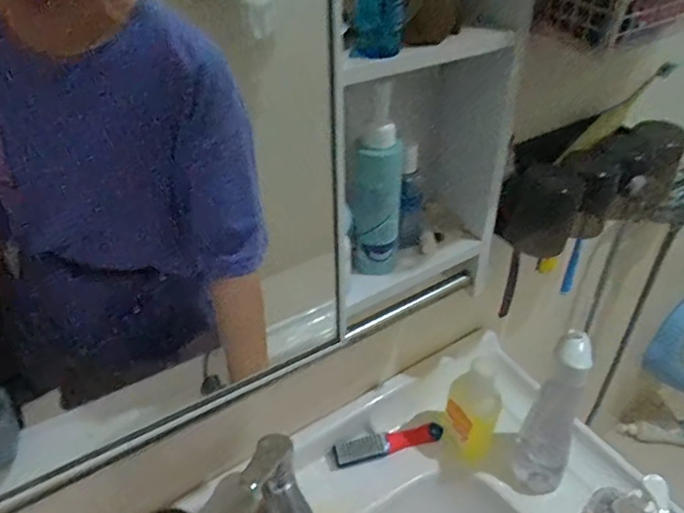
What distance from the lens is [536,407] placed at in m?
0.714

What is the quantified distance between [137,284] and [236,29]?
0.933m

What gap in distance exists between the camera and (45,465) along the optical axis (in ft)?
2.260

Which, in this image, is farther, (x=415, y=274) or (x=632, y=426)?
(x=632, y=426)

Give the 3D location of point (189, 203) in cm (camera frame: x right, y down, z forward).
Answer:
(-21.4, -7.5, 74.7)

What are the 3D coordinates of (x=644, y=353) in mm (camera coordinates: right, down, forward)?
(783, 250, 1380)

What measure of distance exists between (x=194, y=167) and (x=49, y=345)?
1.182 feet

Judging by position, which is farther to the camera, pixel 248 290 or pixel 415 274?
pixel 248 290

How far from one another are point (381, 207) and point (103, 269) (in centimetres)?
50.5

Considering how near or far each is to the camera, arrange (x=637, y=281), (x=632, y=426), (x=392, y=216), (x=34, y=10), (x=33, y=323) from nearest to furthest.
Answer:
(x=392, y=216) < (x=34, y=10) < (x=33, y=323) < (x=637, y=281) < (x=632, y=426)

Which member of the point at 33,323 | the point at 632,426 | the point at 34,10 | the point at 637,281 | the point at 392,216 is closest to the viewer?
the point at 392,216

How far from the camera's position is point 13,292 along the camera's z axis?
781 millimetres

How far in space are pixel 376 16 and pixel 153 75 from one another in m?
0.421

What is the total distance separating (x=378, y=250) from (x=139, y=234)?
1.399 feet

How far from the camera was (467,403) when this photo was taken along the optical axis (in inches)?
26.86

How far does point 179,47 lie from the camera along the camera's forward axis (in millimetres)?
671

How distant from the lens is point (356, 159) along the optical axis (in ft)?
1.488

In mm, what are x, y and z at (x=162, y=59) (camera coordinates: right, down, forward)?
(-228, -250, 678)

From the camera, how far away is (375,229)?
488 mm

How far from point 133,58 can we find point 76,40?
0.075m

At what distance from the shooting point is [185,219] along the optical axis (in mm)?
755

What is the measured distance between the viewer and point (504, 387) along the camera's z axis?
0.789 m

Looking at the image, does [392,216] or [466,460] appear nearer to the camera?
[392,216]
